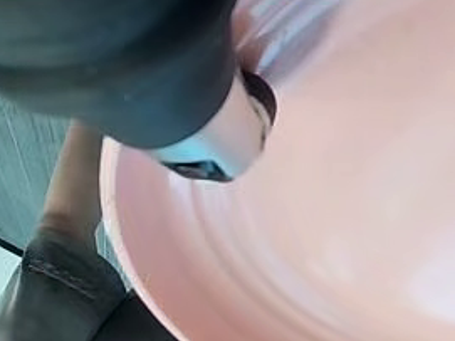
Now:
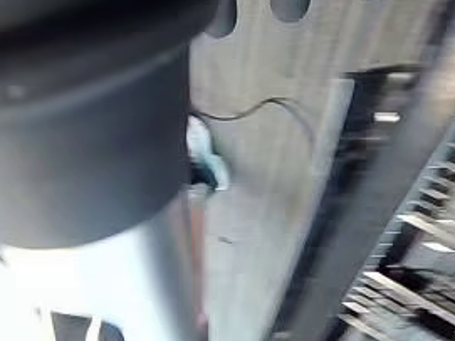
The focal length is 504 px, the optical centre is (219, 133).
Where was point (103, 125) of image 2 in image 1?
on the gripper
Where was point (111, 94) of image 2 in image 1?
on the gripper
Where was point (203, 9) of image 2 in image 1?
on the gripper
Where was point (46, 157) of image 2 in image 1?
moved
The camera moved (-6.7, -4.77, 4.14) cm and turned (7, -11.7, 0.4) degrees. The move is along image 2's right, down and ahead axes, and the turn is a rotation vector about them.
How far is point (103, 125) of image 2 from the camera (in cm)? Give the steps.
In image 1: it moves with the camera, so can't triangulate
Depth ≈ 6.8 cm
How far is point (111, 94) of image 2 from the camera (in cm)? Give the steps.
In image 1: it moves with the camera, so can't triangulate
Depth ≈ 6.5 cm
